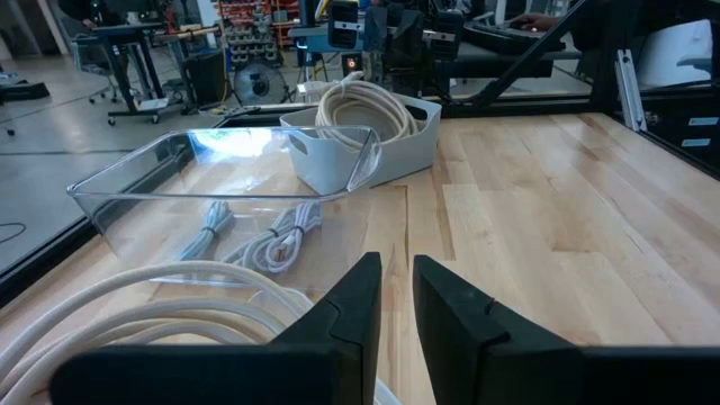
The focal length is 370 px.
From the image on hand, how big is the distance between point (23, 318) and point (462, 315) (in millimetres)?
359

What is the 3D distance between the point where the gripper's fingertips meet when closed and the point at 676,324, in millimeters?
202

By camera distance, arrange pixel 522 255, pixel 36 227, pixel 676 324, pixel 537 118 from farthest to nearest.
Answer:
pixel 36 227, pixel 537 118, pixel 522 255, pixel 676 324

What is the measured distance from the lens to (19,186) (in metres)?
2.20

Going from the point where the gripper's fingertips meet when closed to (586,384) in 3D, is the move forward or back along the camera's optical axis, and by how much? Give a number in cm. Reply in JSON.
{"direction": "back", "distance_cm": 7.4}

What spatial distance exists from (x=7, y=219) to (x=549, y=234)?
2580 mm

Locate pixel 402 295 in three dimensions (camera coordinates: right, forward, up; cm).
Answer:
(2.8, 26.2, -6.4)

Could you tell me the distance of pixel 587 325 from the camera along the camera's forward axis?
0.695 ft

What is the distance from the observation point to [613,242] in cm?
26.5

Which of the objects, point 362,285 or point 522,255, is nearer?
point 362,285

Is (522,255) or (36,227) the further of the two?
(36,227)

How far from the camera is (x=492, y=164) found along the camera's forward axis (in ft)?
1.28

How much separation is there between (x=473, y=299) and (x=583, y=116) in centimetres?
48.8

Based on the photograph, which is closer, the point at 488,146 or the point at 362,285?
the point at 362,285

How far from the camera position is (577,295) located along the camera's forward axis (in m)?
0.23

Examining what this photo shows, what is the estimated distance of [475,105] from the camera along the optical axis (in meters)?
0.51

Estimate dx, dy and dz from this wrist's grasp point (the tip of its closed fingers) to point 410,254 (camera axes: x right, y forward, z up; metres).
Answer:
(0.028, 0.185, -0.020)

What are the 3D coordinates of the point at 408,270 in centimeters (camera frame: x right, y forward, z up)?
(3.5, 28.1, -5.0)

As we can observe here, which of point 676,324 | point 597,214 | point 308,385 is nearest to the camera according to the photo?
point 308,385

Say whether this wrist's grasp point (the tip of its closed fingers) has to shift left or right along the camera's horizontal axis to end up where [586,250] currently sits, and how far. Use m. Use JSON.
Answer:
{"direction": "right", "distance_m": 0.151}

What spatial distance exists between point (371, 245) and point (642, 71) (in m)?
0.56

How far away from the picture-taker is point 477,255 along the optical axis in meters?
0.29

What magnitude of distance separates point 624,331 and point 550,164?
21.1cm

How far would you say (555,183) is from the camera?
0.35 meters

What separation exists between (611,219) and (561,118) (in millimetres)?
216

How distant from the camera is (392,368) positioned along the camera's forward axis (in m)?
0.22

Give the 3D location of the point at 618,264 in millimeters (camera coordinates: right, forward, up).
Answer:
(174, 247, -40)
